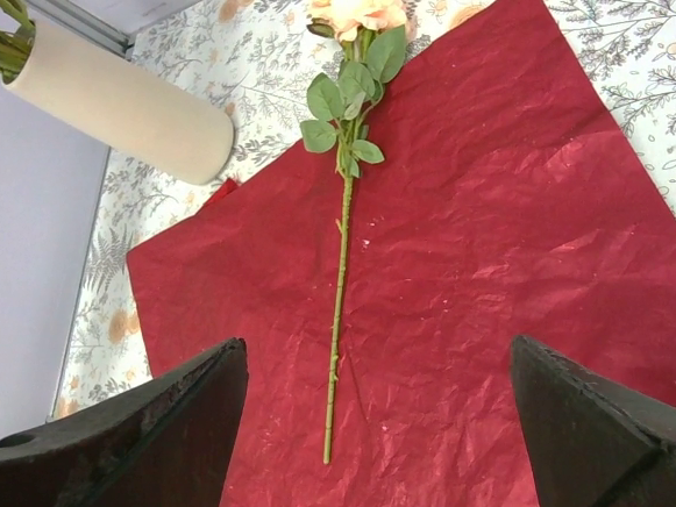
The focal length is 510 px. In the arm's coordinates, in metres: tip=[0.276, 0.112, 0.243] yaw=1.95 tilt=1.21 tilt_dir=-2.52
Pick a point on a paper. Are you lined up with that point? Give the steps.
Paper: pixel (518, 237)
Going straight down, the gripper lands at: (575, 387)
Offset right in the image ≈ -0.030 m
Offset up in the image ≈ 0.112 m
Image right, in the arm's axes = (cos(yaw), sin(yaw)) = (cos(1.95), sin(1.95)) = (-0.370, 0.929)
Image up, in the arm's axes = (-sin(yaw), cos(yaw)) = (-0.929, -0.370)
Move = offset right * image right + offset up * image up = -0.030 * (-0.370, 0.929) + 0.112 * (-0.929, -0.370) = (-0.093, -0.069) m
Target = tip + move = (0.276, 0.112) + (-0.093, -0.069) = (0.183, 0.043) m
Length of the move = sqrt((-0.093)^2 + (-0.069)^2) = 0.116 m
Lined up (within 0.02 m)? 0.116 >= 0.02, so no
